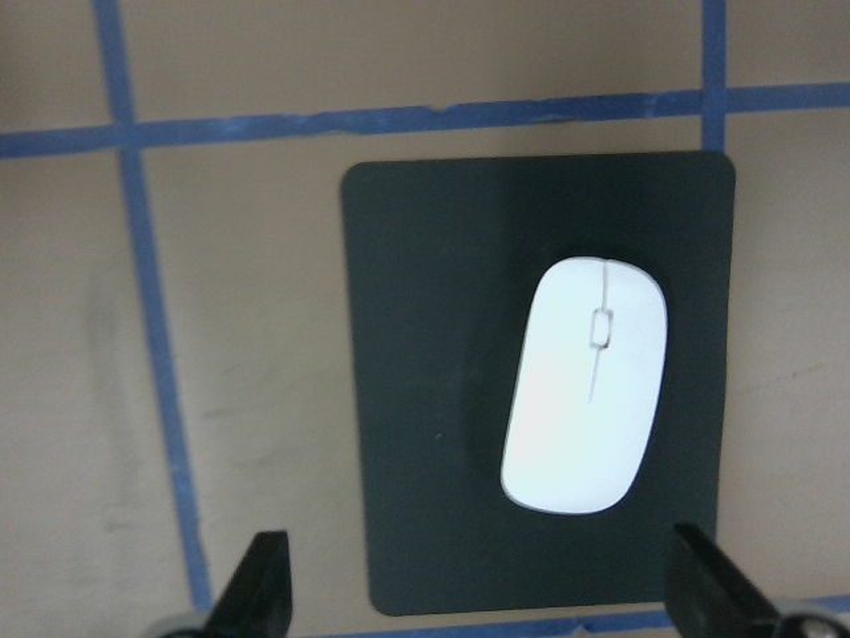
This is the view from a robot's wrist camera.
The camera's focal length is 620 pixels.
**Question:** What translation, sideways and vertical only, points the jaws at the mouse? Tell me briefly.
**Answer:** 5.5 cm to the right and 3.7 cm up should do it.

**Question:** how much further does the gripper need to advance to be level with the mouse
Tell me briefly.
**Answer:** 9.2 cm.

